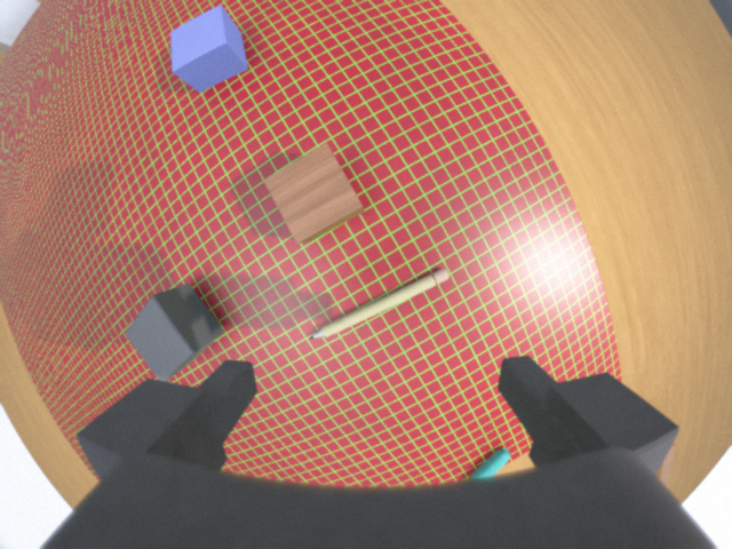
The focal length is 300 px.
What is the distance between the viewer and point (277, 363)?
0.188 m

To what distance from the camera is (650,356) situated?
94.6 centimetres

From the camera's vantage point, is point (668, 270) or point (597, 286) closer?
point (597, 286)

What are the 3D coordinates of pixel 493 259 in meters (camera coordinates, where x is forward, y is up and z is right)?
(0.175, 0.010, 0.080)

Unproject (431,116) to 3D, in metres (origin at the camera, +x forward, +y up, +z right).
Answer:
(0.163, 0.098, 0.041)

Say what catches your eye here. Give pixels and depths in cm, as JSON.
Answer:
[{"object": "plug", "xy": [492, 464], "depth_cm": 18.7}, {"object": "cube", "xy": [313, 195], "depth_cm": 13.7}, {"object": "pen", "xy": [382, 303], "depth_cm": 17.3}]

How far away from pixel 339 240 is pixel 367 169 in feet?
0.151

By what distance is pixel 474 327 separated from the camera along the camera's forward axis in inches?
7.15

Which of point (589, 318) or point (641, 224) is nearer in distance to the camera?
point (589, 318)

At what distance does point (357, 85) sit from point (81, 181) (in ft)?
0.837

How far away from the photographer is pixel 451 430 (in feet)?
0.635

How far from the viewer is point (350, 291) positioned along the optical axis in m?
0.180

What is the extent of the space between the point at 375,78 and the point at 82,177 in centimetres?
26.5

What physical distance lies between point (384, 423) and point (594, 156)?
120.6cm

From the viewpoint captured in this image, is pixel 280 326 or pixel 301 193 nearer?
pixel 301 193

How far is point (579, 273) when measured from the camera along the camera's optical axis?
175 millimetres

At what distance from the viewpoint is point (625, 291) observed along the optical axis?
90.4 cm

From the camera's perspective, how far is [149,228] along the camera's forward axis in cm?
17.7
